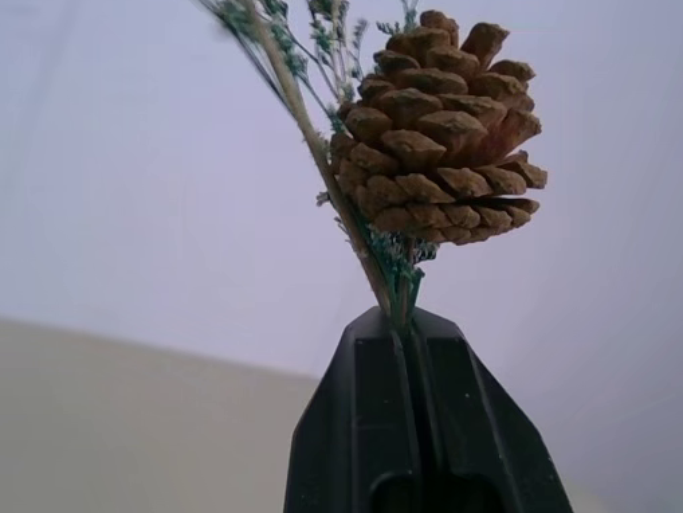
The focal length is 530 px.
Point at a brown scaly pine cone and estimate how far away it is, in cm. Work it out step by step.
Pixel: (431, 169)
Endpoints: (344, 105), (516, 146)
Size in pixels = √((516 - 344)² + (146 - 105)²) = 177 px
Actual size ≈ 3.2 cm
Depth = focal length · actual size / size in pixels = 530 · 3.2 / 177 = 9.6 cm
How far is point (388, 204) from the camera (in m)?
0.090
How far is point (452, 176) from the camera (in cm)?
8.5
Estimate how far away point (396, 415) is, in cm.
6.7
